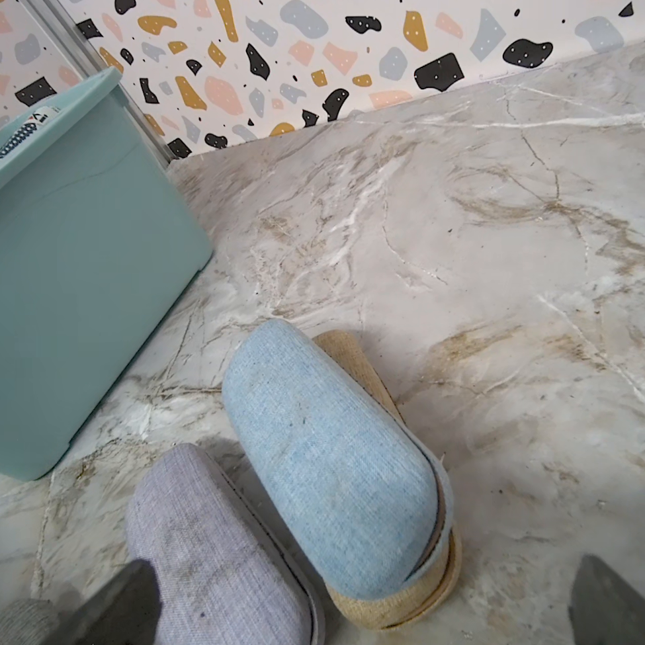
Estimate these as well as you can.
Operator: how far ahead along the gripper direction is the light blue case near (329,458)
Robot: 0.078m
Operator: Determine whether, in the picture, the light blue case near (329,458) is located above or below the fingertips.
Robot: above
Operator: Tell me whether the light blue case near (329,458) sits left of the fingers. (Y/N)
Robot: Y
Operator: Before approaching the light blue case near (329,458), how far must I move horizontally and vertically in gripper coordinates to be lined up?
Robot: left: 0.016m, down: 0.038m
